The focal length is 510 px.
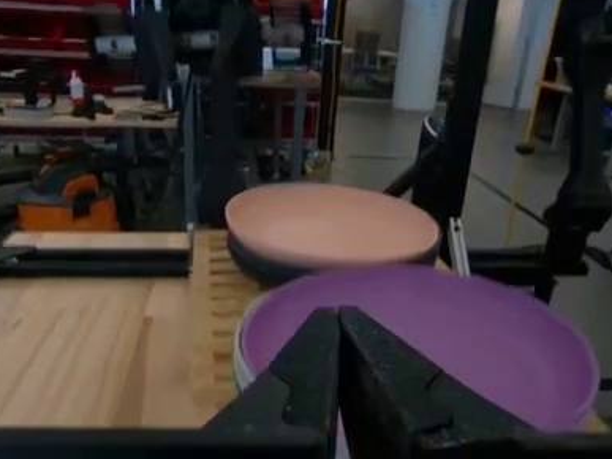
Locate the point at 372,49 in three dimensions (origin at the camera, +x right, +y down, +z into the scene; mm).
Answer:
(640, -1738, 5027)

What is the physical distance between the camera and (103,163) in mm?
2683

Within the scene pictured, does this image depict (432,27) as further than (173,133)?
Yes

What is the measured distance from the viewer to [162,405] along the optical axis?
54.9cm

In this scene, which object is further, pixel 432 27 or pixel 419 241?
pixel 432 27

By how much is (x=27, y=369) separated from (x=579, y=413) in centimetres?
58.5

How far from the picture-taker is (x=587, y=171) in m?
0.861

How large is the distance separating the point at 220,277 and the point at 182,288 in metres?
0.344

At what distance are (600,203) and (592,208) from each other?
1.5 cm

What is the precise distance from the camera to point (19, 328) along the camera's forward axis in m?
0.667

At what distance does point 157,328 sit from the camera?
0.692 metres

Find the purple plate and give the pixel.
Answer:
(421, 344)

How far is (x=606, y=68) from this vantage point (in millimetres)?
841

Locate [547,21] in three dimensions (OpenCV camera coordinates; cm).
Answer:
(233.0, -200.3, 500.4)

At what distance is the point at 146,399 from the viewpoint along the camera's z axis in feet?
1.832

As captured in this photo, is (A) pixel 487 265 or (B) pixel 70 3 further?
(B) pixel 70 3

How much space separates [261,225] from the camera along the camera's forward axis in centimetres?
46.8

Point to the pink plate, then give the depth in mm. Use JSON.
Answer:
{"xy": [329, 225], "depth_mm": 488}

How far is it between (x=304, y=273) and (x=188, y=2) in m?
0.239
